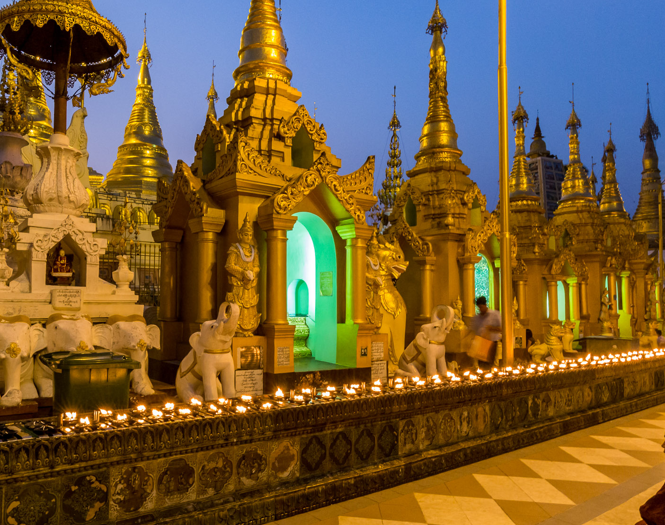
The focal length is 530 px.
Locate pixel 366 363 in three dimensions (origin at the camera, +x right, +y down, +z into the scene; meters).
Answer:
(0.59, 1.79, 9.34)

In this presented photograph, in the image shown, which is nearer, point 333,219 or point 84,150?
point 333,219

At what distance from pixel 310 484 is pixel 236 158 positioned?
5.44 m

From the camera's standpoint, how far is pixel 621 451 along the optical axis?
21.9 feet

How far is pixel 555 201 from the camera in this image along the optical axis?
62.1 m

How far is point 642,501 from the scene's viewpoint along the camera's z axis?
196 inches

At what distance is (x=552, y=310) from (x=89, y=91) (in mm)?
15648

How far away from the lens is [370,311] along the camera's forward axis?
395 inches

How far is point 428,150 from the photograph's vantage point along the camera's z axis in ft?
46.3

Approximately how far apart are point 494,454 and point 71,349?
553 cm

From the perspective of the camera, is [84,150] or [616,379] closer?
[616,379]

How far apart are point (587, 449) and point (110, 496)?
574 cm

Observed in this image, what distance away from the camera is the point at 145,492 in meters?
3.70

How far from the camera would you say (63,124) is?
9.34 m

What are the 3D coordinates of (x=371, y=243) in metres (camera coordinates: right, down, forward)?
(0.75, -0.36, 10.26)

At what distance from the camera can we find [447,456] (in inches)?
225

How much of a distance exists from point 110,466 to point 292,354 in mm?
5025

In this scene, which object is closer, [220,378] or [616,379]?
[220,378]

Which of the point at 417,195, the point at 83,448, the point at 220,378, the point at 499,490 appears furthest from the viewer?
the point at 417,195

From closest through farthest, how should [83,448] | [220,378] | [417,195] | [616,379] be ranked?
[83,448] → [220,378] → [616,379] → [417,195]

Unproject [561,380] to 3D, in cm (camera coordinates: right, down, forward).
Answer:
(319, 165, 745)

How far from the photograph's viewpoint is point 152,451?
12.3 ft

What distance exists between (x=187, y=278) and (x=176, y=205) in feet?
4.35
